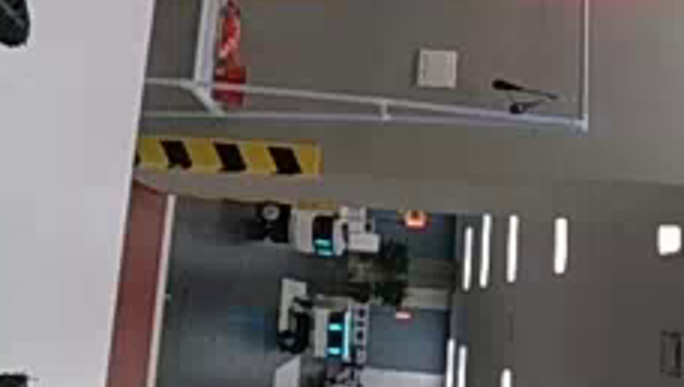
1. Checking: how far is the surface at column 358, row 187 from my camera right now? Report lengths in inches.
94.4in
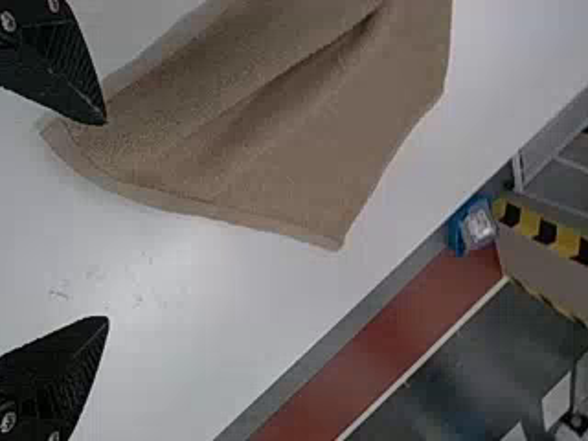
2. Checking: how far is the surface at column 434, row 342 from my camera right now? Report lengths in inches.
111.4in
